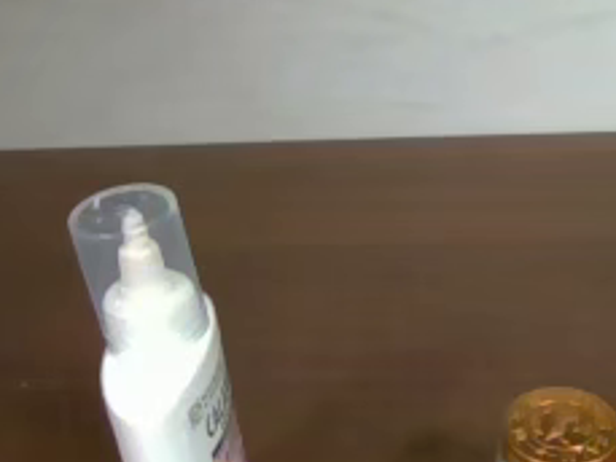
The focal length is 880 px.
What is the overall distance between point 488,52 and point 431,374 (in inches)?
10.93

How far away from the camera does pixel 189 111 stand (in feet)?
2.114

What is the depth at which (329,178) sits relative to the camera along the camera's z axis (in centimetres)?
58.1

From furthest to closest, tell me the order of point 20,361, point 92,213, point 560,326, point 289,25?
point 289,25
point 20,361
point 560,326
point 92,213

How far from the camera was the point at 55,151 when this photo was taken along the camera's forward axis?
2.210 ft

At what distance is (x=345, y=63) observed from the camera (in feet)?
1.986

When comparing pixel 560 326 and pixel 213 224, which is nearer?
pixel 560 326

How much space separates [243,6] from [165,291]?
38.7 cm

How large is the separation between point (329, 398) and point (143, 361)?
0.151 metres

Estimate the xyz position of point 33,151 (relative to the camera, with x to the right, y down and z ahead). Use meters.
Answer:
(-0.196, -0.058, 0.678)

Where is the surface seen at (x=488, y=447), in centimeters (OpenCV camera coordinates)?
(7.3, 8.8, 34.6)

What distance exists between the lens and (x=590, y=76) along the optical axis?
58.0 cm

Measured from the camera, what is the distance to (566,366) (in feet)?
1.258

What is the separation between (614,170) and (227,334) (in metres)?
0.273

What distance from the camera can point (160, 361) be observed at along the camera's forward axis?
0.249 metres

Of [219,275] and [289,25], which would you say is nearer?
[219,275]

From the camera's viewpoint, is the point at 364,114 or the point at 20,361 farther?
the point at 364,114

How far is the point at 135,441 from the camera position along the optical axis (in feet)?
0.839

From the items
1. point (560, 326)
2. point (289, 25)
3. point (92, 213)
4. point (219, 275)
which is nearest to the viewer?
point (92, 213)

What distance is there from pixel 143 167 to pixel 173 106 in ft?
0.168

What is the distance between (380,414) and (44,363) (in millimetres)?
169

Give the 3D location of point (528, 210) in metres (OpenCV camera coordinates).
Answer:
(0.133, -0.012, 0.514)

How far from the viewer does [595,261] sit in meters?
0.454
